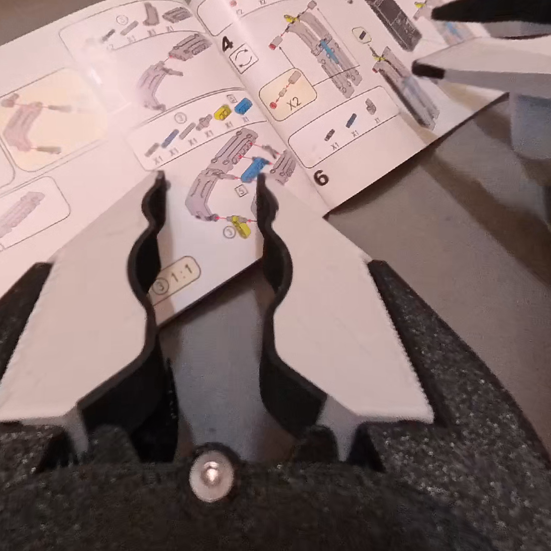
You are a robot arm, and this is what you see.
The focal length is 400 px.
What's the z-distance of the spot at [286, 526] from the camera?
Answer:
approx. 0.05 metres
What's the z-distance of the spot at [30, 246] from the camera?
Answer:
approx. 0.13 metres
What's the z-distance of the spot at [291, 232] from the camera?
Answer:
approx. 0.10 metres
What's the z-distance of the spot at [166, 301] from the camera?
Answer:
approx. 0.15 metres
What's the z-distance of the spot at [353, 459] from the camera?
Answer:
approx. 0.07 metres
What's the z-distance of the spot at [170, 1] from the camera?
Answer:
approx. 0.16 metres
